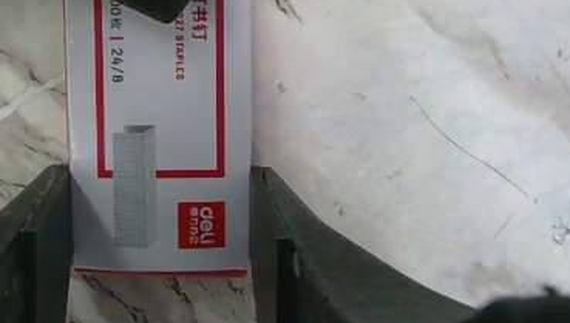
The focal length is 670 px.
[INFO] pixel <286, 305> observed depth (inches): 3.5
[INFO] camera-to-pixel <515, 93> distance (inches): 6.2
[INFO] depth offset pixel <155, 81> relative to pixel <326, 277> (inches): 2.1
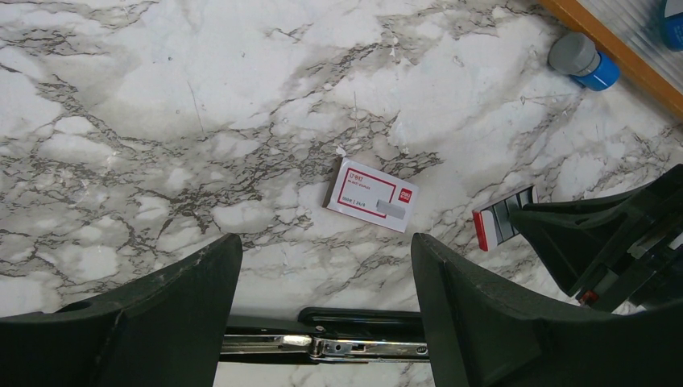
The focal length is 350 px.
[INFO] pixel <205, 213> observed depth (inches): 9.0
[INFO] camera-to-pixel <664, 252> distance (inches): 7.5
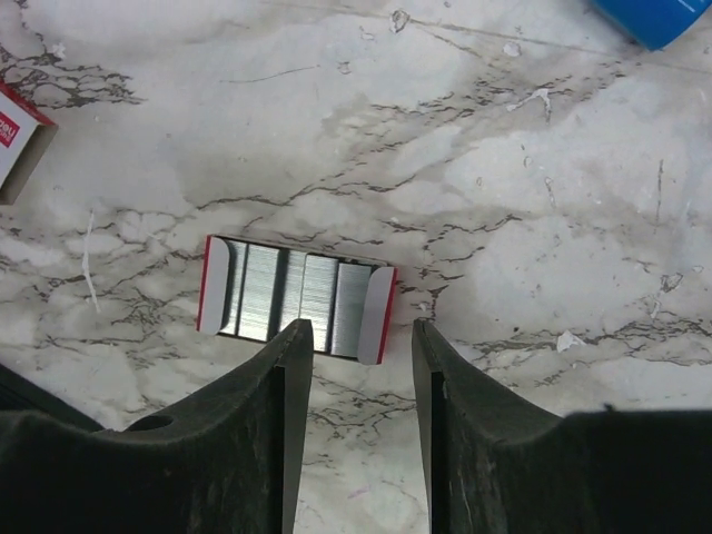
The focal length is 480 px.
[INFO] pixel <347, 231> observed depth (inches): 7.3
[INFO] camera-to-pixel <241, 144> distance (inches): 7.3
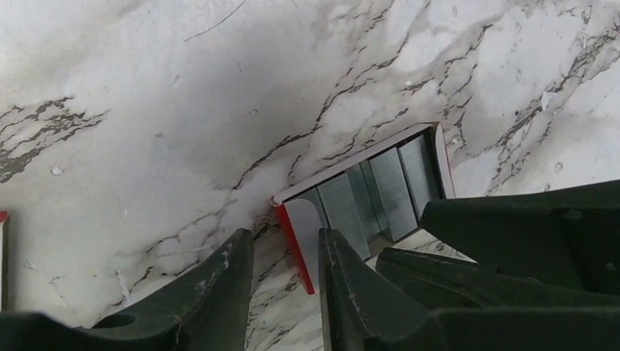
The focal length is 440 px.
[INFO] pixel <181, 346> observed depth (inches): 2.4
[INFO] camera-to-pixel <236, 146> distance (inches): 5.7
